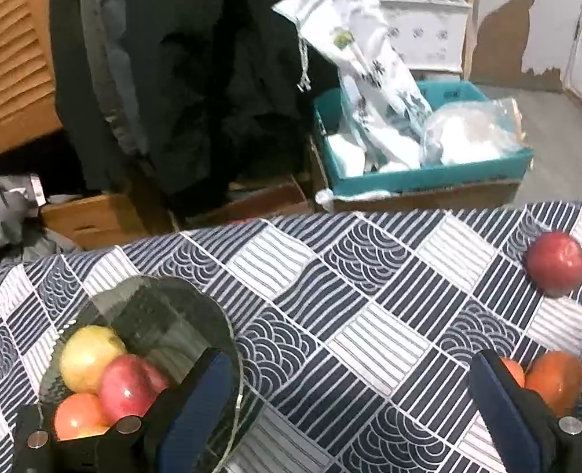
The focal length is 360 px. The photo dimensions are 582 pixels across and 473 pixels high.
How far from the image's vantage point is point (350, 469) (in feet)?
0.754

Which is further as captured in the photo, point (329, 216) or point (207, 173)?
point (207, 173)

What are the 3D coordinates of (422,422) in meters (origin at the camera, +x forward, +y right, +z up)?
(0.255, 0.107, -0.158)

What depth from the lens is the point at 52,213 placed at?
32.17 inches

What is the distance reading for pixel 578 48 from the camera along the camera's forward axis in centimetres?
116.0

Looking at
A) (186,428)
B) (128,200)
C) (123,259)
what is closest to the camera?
(186,428)

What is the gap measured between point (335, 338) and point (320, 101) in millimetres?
467

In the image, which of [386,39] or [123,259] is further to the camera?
[386,39]

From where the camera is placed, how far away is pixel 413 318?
0.325 m

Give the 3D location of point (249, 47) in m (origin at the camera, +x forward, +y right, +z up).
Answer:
(0.530, -0.079, 0.313)

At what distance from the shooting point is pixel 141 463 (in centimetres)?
6.2

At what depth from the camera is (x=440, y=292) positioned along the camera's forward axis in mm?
339

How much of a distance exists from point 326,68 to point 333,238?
1.304 ft

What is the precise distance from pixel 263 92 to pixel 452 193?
363 mm

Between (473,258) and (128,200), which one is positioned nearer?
(473,258)

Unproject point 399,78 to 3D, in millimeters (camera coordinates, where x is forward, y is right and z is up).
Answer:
(589, 190, 296)

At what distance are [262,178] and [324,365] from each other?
61.7 centimetres

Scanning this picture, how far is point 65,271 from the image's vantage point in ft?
1.361

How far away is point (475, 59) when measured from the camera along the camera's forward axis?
1.363 metres

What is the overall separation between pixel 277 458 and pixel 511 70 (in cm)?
185.8

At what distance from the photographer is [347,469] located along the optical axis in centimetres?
23.0

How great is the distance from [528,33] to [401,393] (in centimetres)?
176.1

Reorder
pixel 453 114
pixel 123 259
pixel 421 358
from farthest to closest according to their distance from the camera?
1. pixel 453 114
2. pixel 123 259
3. pixel 421 358
